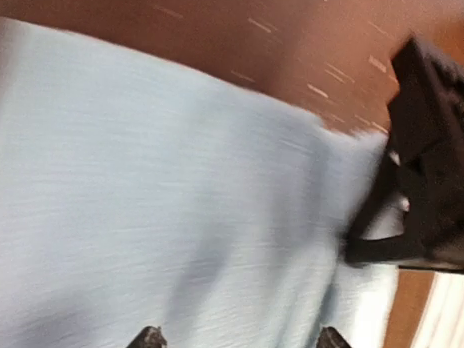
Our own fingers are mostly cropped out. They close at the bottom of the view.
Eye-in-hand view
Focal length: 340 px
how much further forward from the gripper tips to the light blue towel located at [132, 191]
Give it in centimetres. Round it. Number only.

6

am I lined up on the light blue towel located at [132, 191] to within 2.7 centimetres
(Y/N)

N

